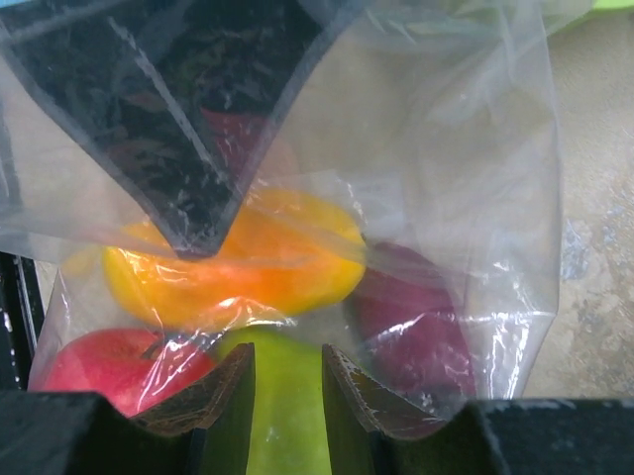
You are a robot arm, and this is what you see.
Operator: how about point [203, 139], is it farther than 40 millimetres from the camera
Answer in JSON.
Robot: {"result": true}
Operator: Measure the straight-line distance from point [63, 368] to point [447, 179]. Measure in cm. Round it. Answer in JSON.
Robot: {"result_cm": 20}
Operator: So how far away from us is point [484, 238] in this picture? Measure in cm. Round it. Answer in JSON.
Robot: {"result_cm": 23}
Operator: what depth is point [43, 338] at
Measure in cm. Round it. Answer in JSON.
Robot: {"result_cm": 21}
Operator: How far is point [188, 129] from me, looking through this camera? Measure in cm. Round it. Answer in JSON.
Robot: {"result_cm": 11}
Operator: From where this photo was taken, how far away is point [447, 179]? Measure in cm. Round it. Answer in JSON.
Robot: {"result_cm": 23}
